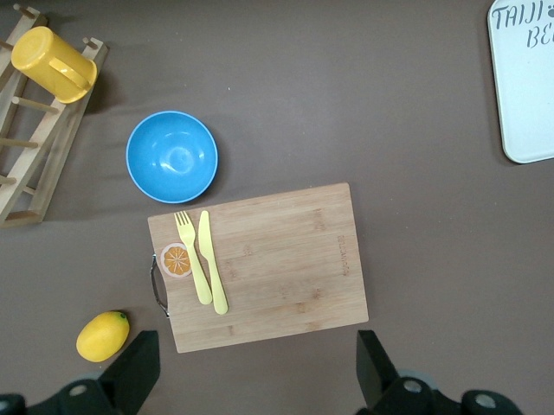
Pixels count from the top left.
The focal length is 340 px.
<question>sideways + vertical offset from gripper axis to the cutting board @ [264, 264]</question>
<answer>left 2 cm and down 6 cm</answer>
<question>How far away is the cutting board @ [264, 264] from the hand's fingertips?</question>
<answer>about 39 cm</answer>
